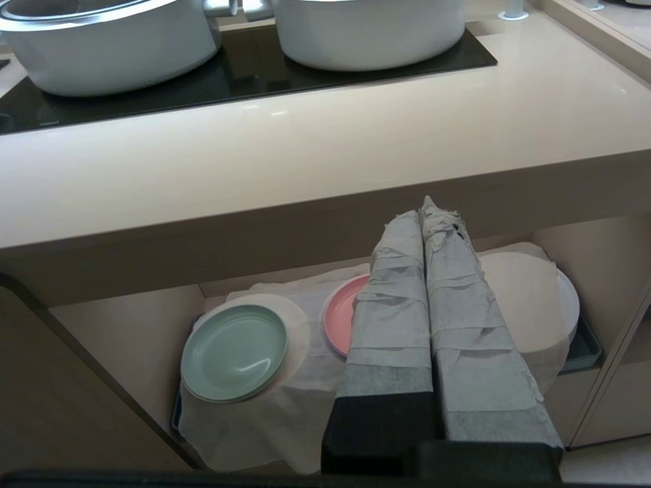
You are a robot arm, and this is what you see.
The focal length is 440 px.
viewer distance to the pink plate located at 340,302 (meters)	0.842
the mint green plate located at 234,353 width (meters)	0.185
camera-to-mint green plate located at 234,353 distance (meters)	0.783
distance between the pink plate located at 340,302 and the mint green plate located at 234,353 (meters)	0.211
